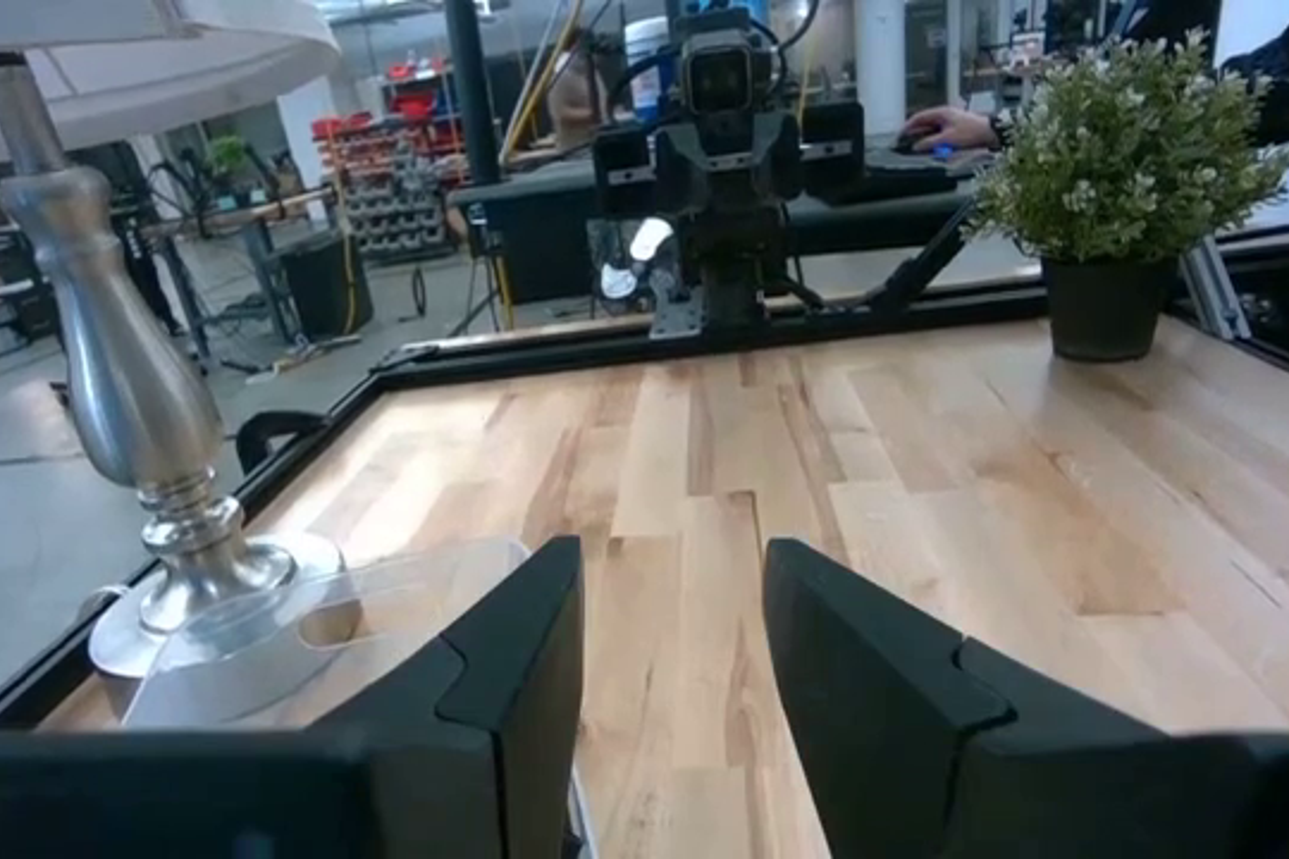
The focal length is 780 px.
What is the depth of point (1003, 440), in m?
0.49
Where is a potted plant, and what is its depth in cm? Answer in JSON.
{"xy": [1132, 170], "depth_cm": 50.6}
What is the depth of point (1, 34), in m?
0.22
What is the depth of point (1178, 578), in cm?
34.8
